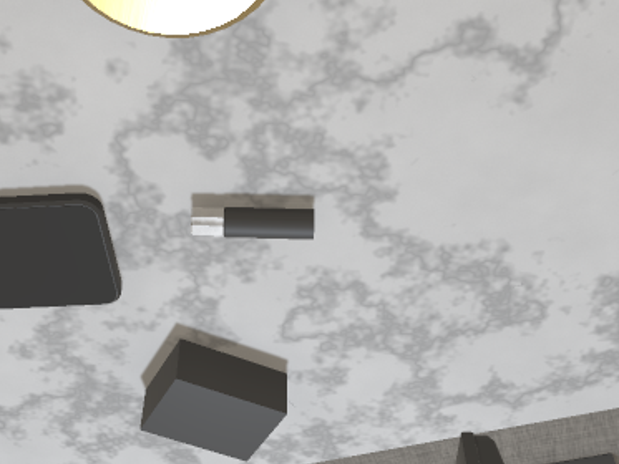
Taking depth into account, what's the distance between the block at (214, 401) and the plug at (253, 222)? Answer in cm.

roughly 11.7 centimeters

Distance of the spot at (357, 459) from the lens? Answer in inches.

roughly 65.8 inches

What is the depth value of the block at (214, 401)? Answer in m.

roughly 0.502 meters

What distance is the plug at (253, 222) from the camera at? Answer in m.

roughly 0.435 meters

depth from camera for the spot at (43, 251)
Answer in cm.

roughly 45.1 centimeters

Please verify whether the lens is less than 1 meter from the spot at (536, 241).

yes

